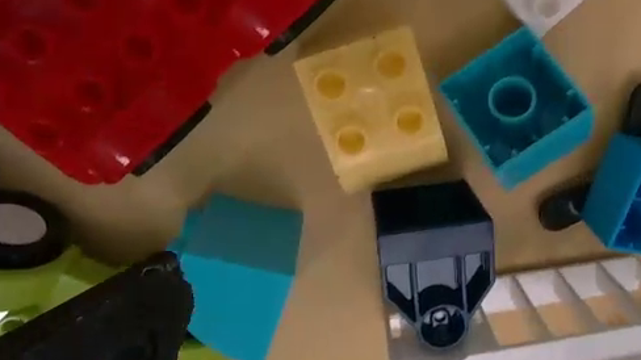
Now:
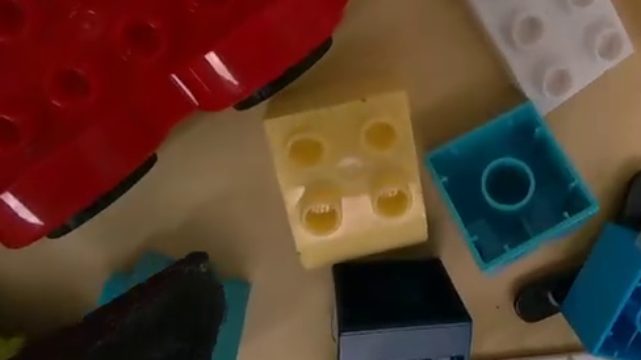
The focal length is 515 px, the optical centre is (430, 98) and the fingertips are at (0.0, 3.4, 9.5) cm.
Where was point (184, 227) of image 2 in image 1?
[241, 166]
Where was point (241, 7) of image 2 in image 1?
out of view
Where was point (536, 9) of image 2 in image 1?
out of view
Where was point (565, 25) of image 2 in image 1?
out of view
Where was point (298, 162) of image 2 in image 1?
[326, 95]
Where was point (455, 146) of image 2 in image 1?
[463, 73]
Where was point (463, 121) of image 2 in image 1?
[468, 51]
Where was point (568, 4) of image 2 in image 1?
out of view
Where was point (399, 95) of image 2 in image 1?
[405, 29]
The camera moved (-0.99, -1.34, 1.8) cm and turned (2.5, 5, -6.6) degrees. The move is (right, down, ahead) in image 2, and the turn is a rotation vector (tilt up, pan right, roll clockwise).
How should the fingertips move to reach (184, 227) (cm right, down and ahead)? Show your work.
Same point in image 1: (241, 166)
Lens distortion: small
With the camera's turn undone = (241, 166) rotated by (-2.5, -5, 6.6) degrees = (179, 166)
Shift in y = 166 − 227 = -61 px
Pixels from centre = 166 − 98 = 68 px
Depth = (focal length × move down − pixels from centre × move ahead) ÷ shift = (515 × (-1.34) − 68 × 1.8) ÷ (-61) = (-690.1 − 122.4) ÷ (-61) = -812.5 ÷ (-61) = 13.3 cm
Right of the camera = (x − centre x) × depth ÷ focal length = (184 − 430) × 13.3 ÷ 515 = -6.4 cm
Down from the camera = (y − centre y) × depth ÷ focal length = (227 − 98) × 13.3 ÷ 515 = 3.3 cm
From the fingertips = (right, down, depth) − fingertips = (-6.4, 3.3, 13.3) − (0.0, 3.4, 9.5) = (-6.4, -0.1, 3.8) cm
Between the fingers? no
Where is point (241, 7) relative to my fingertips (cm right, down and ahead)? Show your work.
Same point in image 1: out of view, so can't triangulate
Depth by eye ≈ 10.1 cm
Right of the camera = (x − centre x) × depth ÷ focal length = (241 − 430) × 10.1 ÷ 515 = -3.7 cm
Down from the camera = (y − centre y) × depth ÷ focal length = (7 − 98) × 10.1 ÷ 515 = -1.8 cm
From the fingertips = (right, down, depth) − fingertips = (-3.7, -1.8, 10.1) − (0.0, 3.4, 9.5) = (-3.7, -5.2, 0.6) cm
Between the fingers? no
